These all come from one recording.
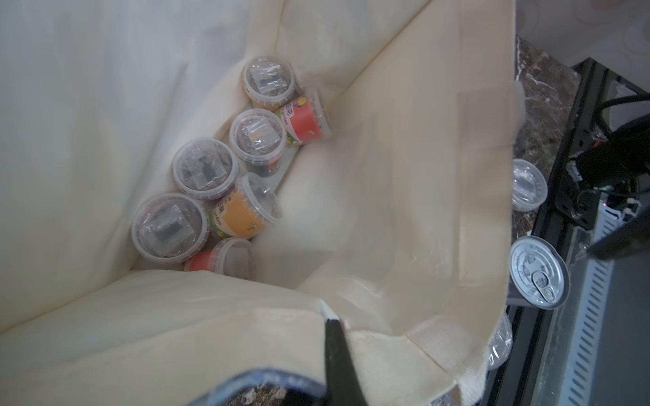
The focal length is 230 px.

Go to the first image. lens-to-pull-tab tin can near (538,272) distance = 25.8 centimeters
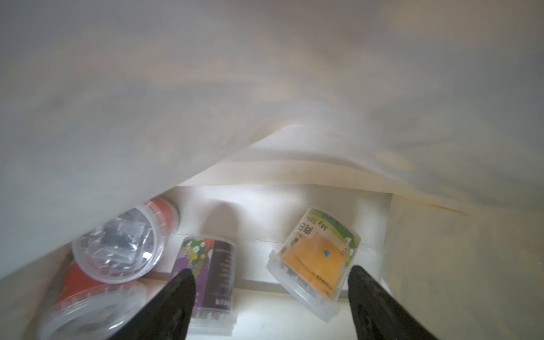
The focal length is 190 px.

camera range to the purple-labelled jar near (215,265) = 16.1 centimeters
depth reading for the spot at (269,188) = 22.4 centimeters
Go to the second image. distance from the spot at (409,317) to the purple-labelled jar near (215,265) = 13.8 centimeters
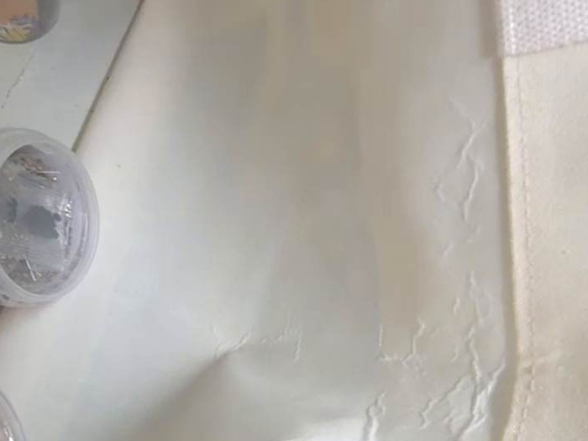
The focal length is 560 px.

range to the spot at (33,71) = 33.5 centimeters
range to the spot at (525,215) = 15.0 centimeters
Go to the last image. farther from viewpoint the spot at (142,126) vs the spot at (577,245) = the spot at (142,126)
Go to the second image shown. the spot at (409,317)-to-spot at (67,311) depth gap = 9.2 centimeters
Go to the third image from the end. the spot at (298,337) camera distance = 7.6 centimeters
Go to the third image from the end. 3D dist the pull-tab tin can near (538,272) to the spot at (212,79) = 42.1 centimeters
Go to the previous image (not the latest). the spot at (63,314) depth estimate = 15.5 centimeters
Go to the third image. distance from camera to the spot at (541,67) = 14.4 centimeters
